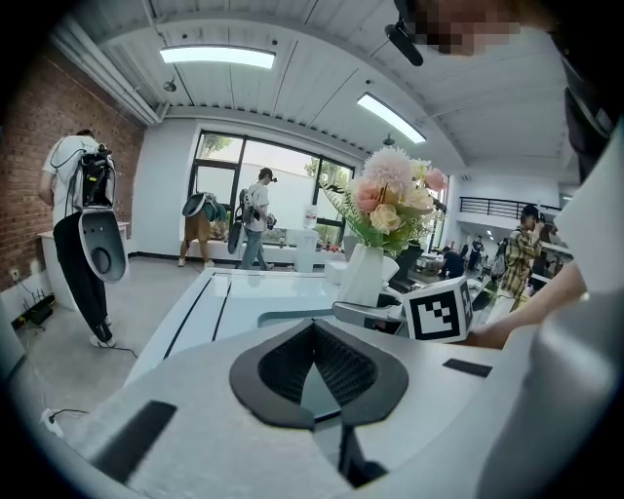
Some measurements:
[request] Depth of the spot at (231,186) from the viewer? Give it in cm.
[reply] 253 cm.
[request] Depth of the spot at (247,187) from the viewer? Give it in cm.
[reply] 267 cm.
[request] Depth of the spot at (412,136) from the viewer? Give it in cm.
[reply] 154 cm.
[request] Depth of the spot at (316,238) from the viewer? Give it in cm.
[reply] 275 cm.
